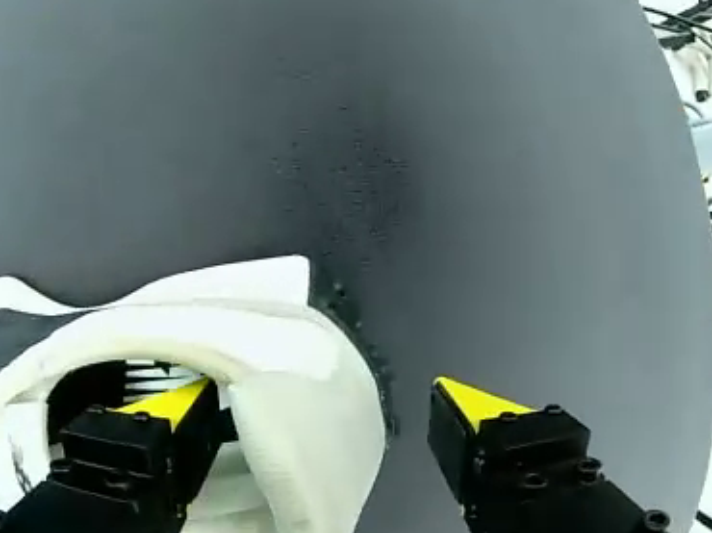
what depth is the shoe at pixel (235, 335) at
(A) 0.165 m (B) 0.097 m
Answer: B
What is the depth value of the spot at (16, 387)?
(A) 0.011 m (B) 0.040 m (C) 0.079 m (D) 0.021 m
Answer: C
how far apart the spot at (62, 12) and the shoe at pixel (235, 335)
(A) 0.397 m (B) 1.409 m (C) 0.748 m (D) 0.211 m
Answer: D
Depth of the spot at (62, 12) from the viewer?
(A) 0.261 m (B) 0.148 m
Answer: B
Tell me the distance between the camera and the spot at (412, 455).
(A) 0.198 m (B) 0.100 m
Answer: A
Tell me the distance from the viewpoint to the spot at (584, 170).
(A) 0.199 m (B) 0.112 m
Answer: A
